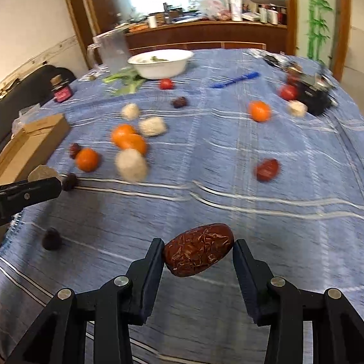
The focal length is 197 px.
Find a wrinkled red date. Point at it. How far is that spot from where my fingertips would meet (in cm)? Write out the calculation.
Where the fingertips would meet: at (198, 246), depth: about 12.9 cm
Wrinkled red date: at (198, 249), depth: about 10.6 cm
Ahead = object depth - fingertip depth = 10.6 - 12.9 = -2.3 cm
Right of the fingertips: about 0.0 cm
Down from the fingertips: about -0.5 cm
Distance = sqrt(ahead^2 + right^2 + down^2) = sqrt((-2.3)^2 + 0.0^2 + (-0.5)^2) = 2.4 cm
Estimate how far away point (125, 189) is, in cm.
21.8
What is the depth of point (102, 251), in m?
0.17
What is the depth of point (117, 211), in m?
0.20
